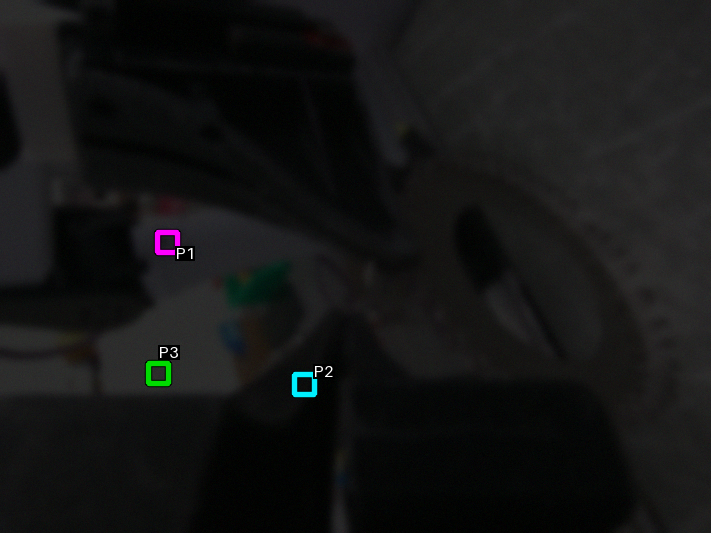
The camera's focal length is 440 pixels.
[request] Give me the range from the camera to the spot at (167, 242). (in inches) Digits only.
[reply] 14.4
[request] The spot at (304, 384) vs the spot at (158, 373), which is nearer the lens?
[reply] spot at (304, 384)
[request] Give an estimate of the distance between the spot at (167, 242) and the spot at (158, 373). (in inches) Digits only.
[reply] 94.6
